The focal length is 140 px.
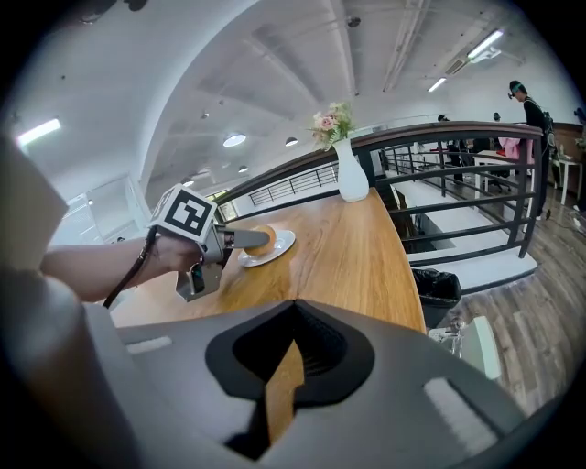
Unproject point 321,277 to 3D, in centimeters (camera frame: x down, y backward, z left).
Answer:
(6.6, -20.0, -3.8)

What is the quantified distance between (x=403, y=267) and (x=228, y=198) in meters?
1.155

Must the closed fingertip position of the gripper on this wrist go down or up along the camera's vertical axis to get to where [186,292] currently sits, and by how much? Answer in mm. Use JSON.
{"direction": "down", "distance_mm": 41}

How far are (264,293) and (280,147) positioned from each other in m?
6.467

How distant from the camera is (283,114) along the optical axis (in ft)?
13.560

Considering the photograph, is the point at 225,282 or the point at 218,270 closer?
the point at 218,270

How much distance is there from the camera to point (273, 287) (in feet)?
0.708

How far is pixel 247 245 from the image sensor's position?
246mm

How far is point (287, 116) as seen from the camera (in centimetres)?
439.2

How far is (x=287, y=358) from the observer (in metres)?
0.111

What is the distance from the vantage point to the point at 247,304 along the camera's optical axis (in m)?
0.196

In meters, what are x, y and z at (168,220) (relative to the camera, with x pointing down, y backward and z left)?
(-0.016, -0.133, 0.155)

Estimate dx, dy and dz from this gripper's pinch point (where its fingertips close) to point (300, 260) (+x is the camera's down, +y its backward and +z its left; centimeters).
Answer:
(-0.2, -15.1, -1.6)

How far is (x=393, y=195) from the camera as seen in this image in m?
3.730

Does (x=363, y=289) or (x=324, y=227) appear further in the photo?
(x=324, y=227)

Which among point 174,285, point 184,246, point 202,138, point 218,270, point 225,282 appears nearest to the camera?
point 184,246

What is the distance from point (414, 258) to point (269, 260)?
40.88 inches

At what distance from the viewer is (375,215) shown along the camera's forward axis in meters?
0.310

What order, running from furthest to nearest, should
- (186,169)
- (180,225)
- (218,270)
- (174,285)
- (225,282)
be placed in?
(186,169) → (174,285) → (225,282) → (218,270) → (180,225)

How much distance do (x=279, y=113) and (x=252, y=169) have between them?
9.354 ft

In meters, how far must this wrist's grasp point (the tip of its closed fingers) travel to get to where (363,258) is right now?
0.148

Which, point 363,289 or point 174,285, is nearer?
point 363,289

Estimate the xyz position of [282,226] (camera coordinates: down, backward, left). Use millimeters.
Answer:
(-23, -475, 47)

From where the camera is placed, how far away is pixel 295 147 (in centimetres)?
531.9

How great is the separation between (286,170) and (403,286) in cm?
75.5

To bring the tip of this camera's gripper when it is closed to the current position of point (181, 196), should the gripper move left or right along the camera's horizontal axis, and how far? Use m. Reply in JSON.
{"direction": "left", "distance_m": 0.142}

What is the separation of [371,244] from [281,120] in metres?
6.176
